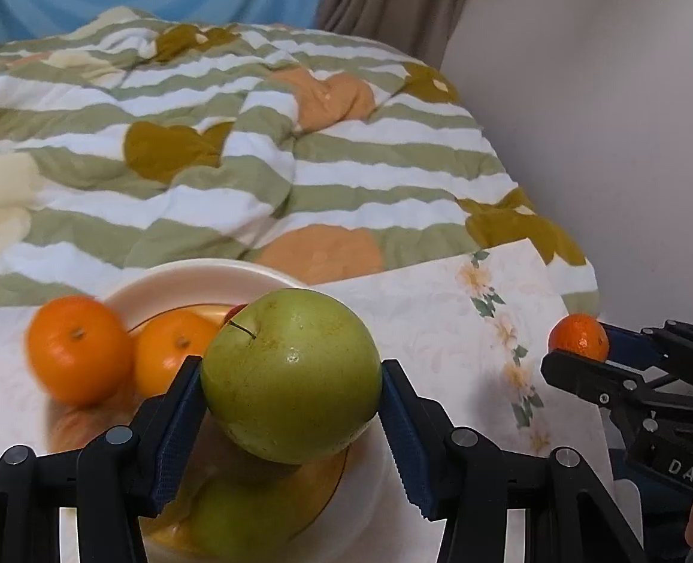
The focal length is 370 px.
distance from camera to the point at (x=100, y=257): 41 cm.
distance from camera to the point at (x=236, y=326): 10 cm.
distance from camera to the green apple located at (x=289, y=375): 9 cm.
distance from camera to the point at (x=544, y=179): 83 cm.
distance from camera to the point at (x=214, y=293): 23 cm.
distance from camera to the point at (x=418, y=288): 31 cm.
